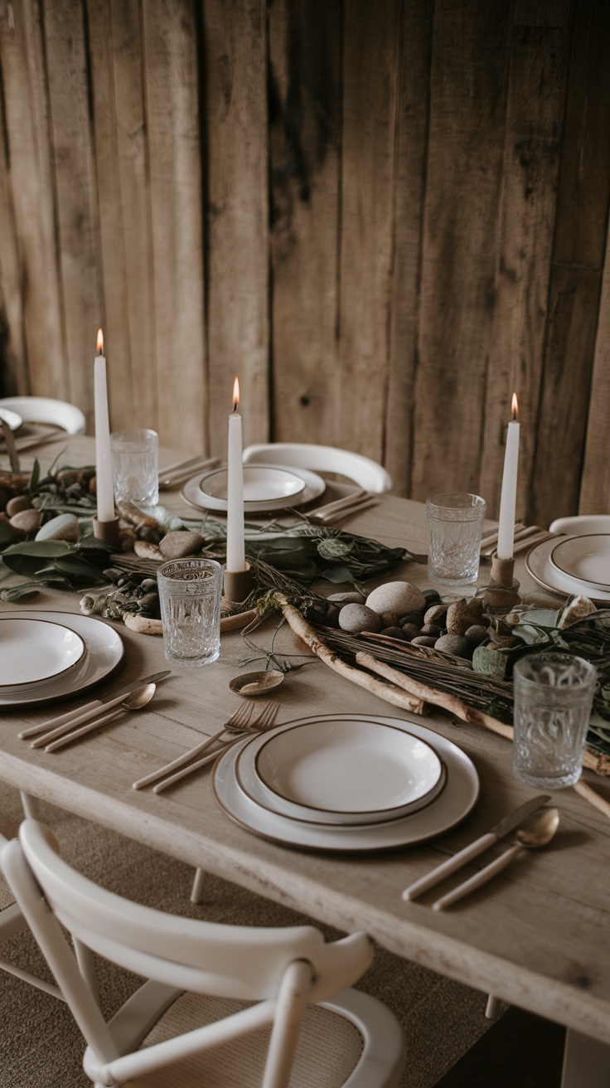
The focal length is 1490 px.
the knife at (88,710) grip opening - 2 centimeters
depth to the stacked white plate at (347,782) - 159 centimeters
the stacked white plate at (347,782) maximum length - 28 centimeters
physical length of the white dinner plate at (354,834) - 26 centimeters
